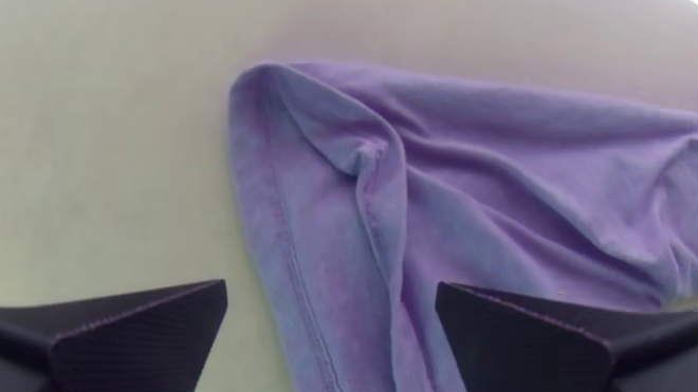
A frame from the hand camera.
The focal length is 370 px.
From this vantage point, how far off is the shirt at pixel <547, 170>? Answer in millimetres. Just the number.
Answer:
170
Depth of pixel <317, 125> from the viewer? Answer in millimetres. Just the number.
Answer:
160
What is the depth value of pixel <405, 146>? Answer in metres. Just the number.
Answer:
0.161
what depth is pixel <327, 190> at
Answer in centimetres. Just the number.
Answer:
15.8
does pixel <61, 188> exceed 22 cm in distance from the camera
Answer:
no
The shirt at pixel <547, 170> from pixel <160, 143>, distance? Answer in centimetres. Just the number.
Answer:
19.4
